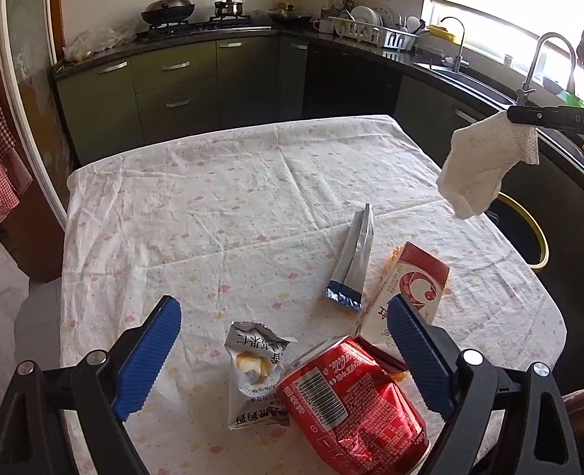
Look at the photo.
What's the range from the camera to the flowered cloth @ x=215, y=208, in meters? 0.338 meters
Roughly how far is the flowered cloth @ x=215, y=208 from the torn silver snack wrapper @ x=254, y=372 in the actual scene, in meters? 0.214 meters
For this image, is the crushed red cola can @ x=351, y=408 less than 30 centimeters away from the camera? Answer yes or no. yes
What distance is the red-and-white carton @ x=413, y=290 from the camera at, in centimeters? 21.7 centimeters
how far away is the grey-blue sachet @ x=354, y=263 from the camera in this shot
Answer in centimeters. 27.1 centimeters
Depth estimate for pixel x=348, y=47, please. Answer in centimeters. 101.7 centimeters
